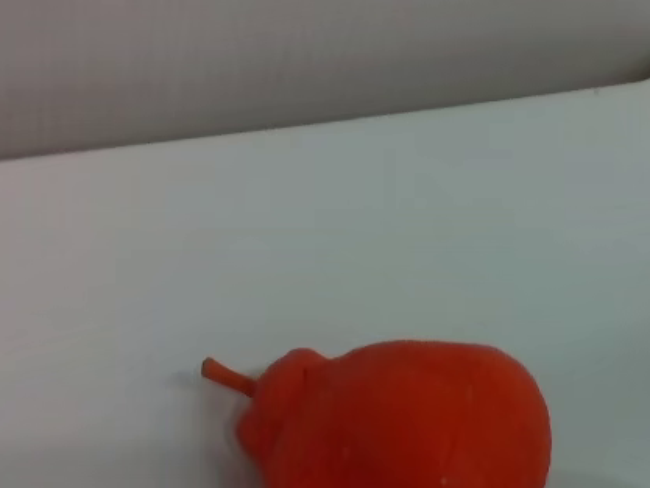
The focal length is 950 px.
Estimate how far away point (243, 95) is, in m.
0.367
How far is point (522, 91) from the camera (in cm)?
44.7
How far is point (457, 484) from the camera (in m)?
0.233
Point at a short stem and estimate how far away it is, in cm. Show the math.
Pixel: (212, 368)
Edges: (203, 365), (255, 391)
Size in pixels = √((255 − 203)² + (391 − 365)²) = 58 px
Real size ≈ 1.7 cm
Depth = focal length × real size / size in pixels = 950 × 1.7 / 58 = 27.8 cm
